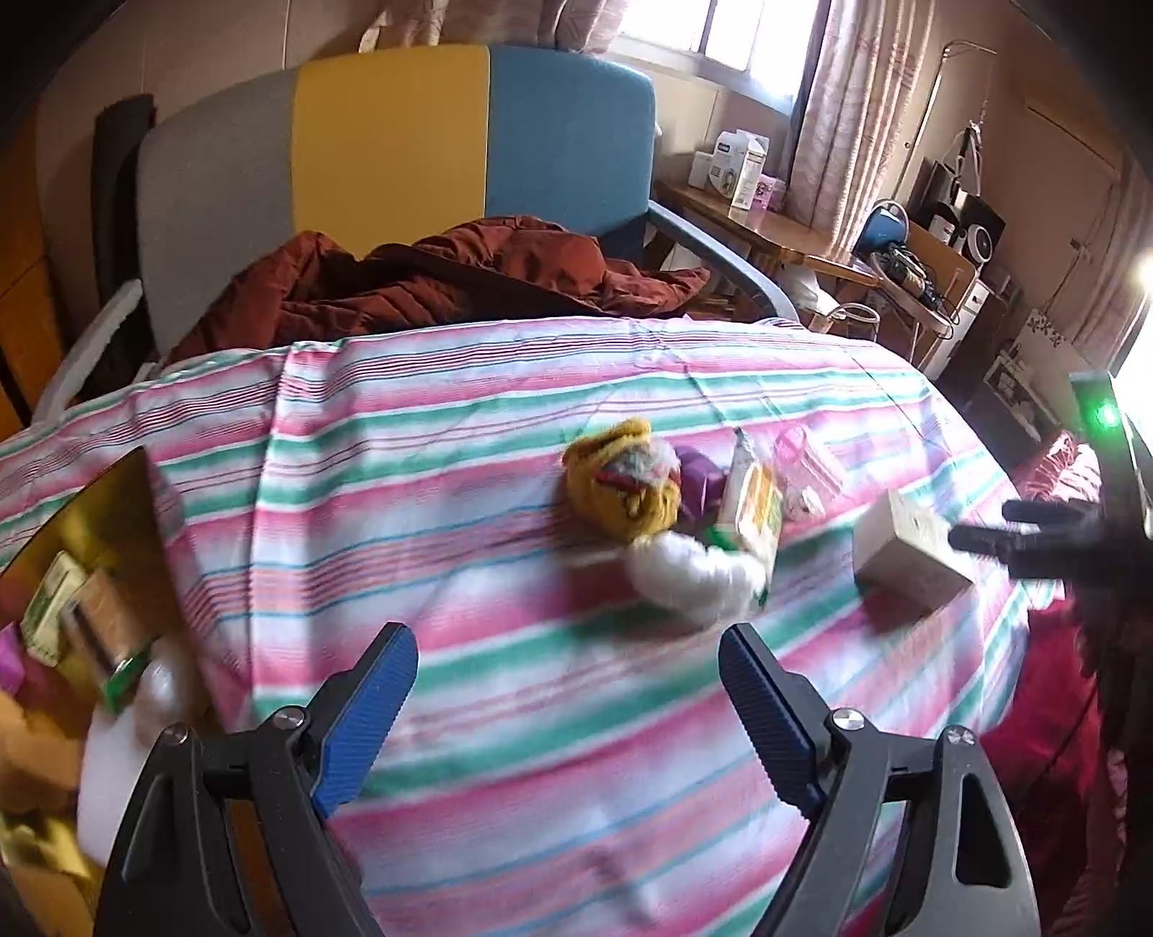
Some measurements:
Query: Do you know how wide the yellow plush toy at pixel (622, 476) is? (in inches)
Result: About 2.5 in
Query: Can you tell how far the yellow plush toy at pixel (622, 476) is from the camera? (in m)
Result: About 0.223 m
